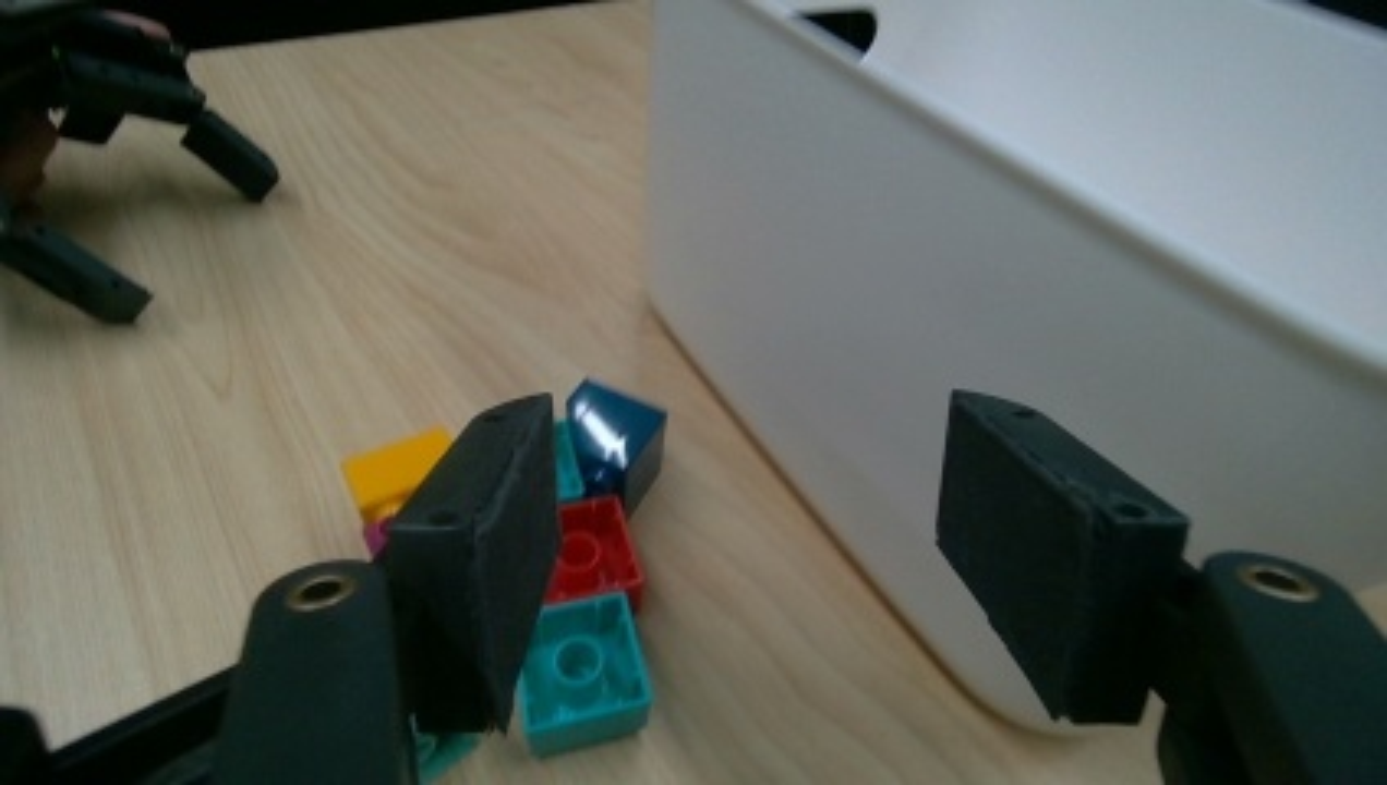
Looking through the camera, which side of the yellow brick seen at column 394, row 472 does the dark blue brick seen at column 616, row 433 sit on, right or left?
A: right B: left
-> A: right
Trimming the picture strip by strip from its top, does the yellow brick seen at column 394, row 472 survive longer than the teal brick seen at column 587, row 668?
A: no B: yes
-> A: no
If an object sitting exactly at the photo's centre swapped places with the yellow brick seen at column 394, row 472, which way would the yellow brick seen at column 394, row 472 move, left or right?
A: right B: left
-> A: right
